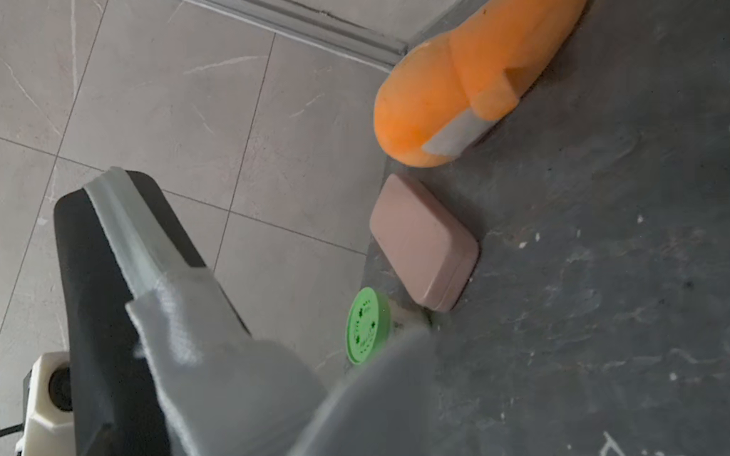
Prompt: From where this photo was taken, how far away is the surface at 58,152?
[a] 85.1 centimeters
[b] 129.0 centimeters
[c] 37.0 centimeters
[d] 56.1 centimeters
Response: d

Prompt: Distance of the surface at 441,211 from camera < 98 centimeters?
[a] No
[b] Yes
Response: b

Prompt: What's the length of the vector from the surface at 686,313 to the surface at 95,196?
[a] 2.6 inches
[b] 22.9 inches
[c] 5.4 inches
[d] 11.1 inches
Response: d

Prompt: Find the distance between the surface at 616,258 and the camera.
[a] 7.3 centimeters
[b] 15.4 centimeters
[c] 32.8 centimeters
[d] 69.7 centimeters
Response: c

